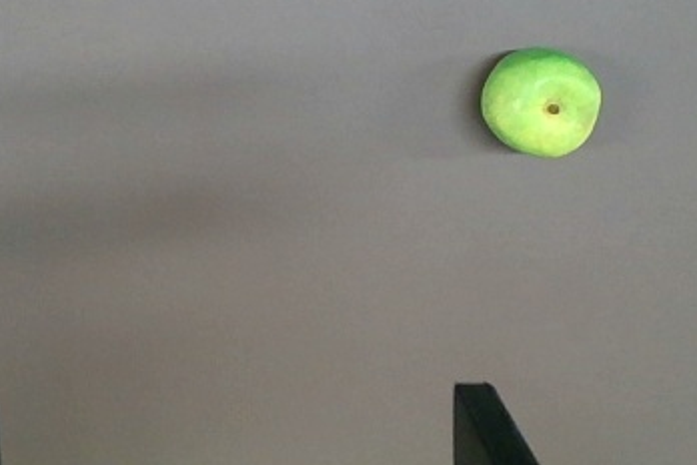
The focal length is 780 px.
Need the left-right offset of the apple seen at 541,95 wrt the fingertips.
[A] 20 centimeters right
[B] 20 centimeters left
A
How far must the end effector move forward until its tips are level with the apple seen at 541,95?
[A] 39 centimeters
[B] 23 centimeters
A
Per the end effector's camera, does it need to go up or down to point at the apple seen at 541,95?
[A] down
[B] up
B
